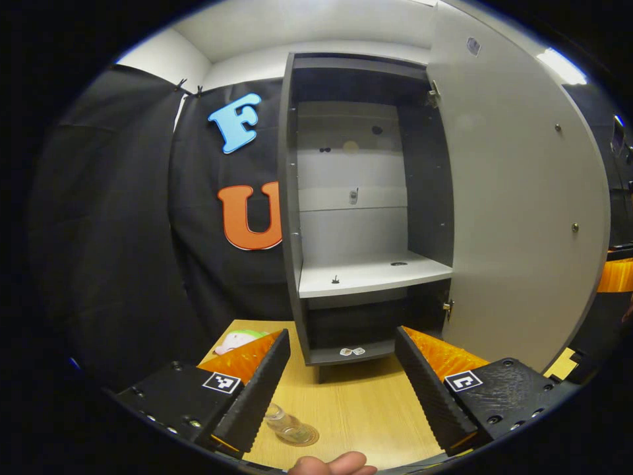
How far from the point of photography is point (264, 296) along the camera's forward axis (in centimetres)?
81.3

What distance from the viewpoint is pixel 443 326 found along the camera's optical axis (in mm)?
383

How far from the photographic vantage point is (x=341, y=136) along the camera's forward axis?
1.693 feet

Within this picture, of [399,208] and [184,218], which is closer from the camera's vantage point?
[399,208]

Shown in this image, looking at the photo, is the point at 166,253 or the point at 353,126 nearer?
the point at 353,126

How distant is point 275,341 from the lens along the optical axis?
12.3 centimetres

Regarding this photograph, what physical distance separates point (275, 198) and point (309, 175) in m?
0.283

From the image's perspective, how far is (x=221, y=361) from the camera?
0.300 feet

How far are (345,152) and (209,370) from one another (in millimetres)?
577

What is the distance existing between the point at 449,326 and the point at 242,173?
2.982 feet

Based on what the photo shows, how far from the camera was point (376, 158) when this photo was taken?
0.534m

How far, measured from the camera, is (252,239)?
2.620ft

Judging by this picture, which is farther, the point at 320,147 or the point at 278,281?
the point at 278,281

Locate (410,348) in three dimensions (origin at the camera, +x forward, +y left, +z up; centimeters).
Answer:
(10.1, -5.4, -7.6)

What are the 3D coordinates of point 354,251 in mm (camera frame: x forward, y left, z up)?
(586, -106, -43)

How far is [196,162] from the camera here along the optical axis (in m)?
0.795

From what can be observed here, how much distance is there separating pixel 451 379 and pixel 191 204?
3.202 feet

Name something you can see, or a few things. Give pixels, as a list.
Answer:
- cabinet [296,218]
- wooden tabletop [355,409]
